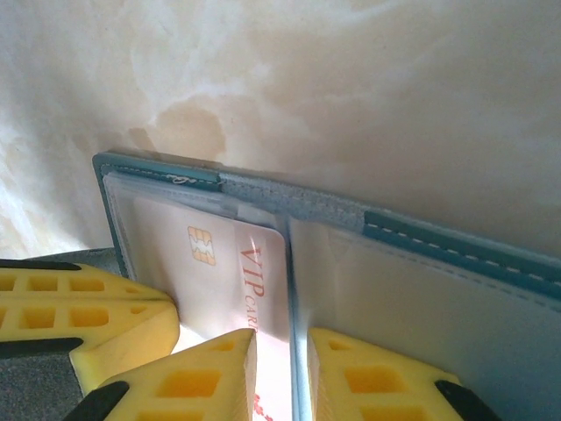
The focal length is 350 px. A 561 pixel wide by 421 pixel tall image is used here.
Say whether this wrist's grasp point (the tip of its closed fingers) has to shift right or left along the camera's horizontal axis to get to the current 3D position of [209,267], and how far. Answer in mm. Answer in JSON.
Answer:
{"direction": "left", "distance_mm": 21}

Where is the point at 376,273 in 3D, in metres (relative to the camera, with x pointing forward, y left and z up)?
(0.075, -0.021, -0.013)

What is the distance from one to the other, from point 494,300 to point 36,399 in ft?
0.34

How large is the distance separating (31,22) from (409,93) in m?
0.12

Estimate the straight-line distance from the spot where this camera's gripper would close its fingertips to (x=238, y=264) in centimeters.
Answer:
2.5

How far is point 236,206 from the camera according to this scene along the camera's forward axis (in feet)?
0.29

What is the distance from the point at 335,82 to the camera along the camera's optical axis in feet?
0.22

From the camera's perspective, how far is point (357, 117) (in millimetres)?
68

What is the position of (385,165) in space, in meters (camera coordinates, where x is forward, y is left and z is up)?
(0.069, -0.021, 0.010)

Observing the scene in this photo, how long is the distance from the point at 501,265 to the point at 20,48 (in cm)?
16.3

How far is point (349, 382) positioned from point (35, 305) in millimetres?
86

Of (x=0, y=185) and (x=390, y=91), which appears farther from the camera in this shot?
(x=0, y=185)

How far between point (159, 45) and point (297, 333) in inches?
3.31

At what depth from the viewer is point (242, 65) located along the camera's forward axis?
0.08 metres

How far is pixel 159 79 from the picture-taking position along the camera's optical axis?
0.304ft

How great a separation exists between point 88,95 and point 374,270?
0.11m

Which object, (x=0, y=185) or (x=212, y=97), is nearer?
(x=212, y=97)

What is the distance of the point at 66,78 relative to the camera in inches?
4.57

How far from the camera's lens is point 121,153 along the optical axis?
116 mm

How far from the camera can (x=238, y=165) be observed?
9.0 centimetres

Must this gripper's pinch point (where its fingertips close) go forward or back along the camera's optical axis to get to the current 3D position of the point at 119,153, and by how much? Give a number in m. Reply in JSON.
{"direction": "forward", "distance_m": 0.023}

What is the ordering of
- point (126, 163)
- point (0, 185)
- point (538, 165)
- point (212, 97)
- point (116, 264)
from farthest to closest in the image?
point (0, 185) → point (116, 264) → point (126, 163) → point (212, 97) → point (538, 165)

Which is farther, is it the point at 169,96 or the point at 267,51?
the point at 169,96

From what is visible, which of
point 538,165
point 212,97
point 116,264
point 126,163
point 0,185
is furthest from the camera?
point 0,185

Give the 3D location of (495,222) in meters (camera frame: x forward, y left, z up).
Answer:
(0.062, -0.039, -0.001)

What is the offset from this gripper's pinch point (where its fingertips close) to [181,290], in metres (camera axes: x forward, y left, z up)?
(0.020, 0.033, 0.010)

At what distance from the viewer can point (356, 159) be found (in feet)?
0.23
